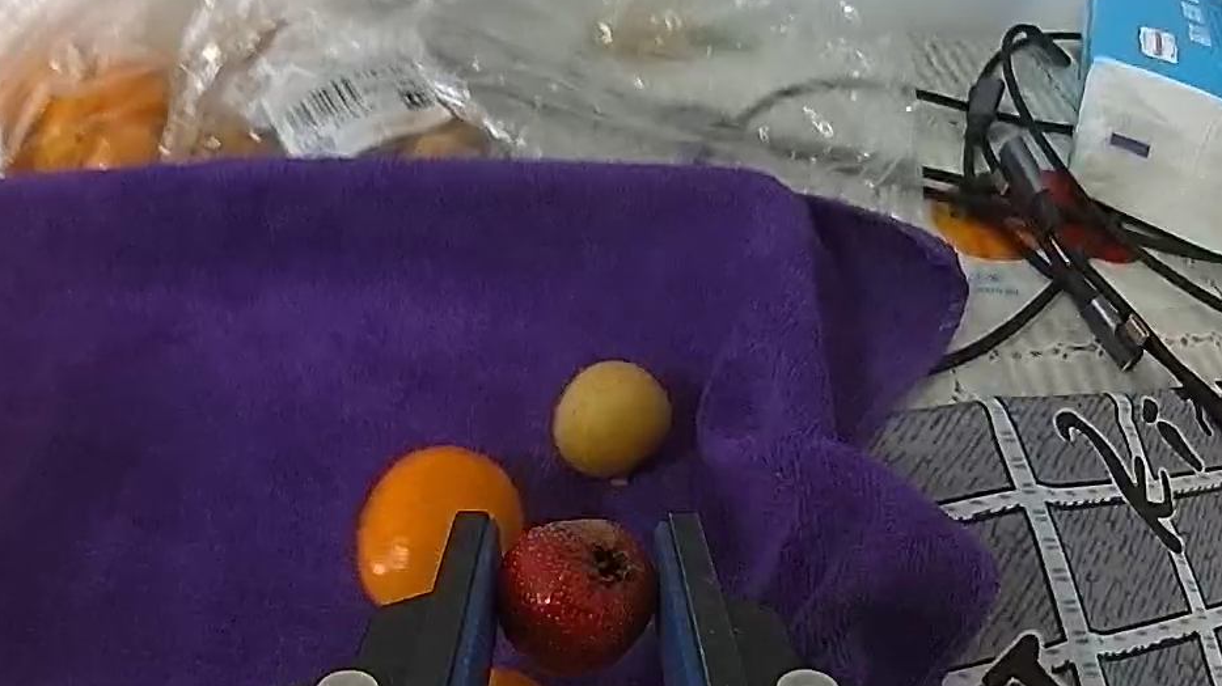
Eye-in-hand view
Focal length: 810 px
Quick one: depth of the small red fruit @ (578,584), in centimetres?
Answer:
10.3 centimetres
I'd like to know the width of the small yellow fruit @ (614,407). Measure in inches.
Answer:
0.9 inches
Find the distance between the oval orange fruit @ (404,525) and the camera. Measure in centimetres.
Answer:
14.5 centimetres
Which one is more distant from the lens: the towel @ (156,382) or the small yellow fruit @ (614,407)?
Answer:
The towel
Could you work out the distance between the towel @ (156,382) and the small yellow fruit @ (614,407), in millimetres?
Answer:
131 millimetres
